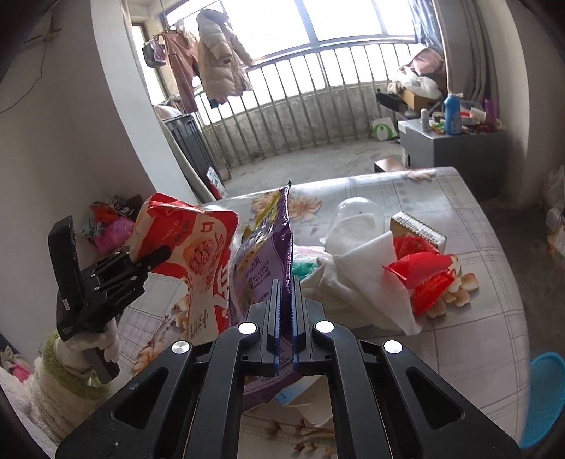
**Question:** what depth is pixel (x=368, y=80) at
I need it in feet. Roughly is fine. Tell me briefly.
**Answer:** Maybe 5 feet.

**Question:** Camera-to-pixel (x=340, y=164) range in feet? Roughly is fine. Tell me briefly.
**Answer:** 6 feet or so.

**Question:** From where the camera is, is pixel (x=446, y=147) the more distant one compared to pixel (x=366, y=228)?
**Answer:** yes

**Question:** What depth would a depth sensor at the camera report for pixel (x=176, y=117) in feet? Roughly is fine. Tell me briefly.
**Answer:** Roughly 5 feet.

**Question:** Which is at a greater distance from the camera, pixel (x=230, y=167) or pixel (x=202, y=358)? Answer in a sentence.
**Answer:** Pixel (x=230, y=167) is deeper.

